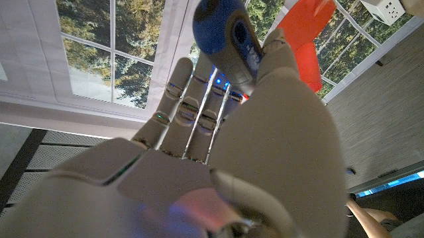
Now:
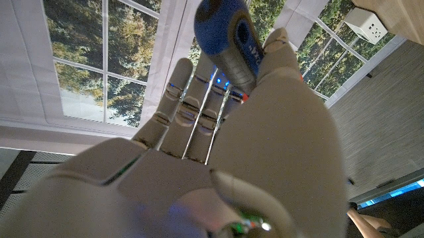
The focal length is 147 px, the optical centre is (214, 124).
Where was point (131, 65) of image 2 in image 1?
[138, 44]
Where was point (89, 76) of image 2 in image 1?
[97, 54]
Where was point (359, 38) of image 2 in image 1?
[374, 19]
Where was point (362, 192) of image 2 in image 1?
[363, 181]
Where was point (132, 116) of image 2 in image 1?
[139, 97]
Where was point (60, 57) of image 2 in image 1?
[68, 33]
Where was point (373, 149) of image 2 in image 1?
[378, 140]
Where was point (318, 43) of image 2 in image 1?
[330, 24]
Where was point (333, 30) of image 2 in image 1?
[347, 9]
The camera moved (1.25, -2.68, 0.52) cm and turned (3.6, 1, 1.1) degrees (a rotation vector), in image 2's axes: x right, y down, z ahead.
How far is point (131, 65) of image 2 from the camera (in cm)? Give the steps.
Match in image 1: (138, 44)
Lens distortion: small, but non-square pixels can throw off triangulation
Estimated depth ≈ 45.2 cm
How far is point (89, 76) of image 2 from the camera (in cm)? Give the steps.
Match in image 1: (97, 54)
Lens distortion: small, but non-square pixels can throw off triangulation
Estimated depth ≈ 44.7 cm
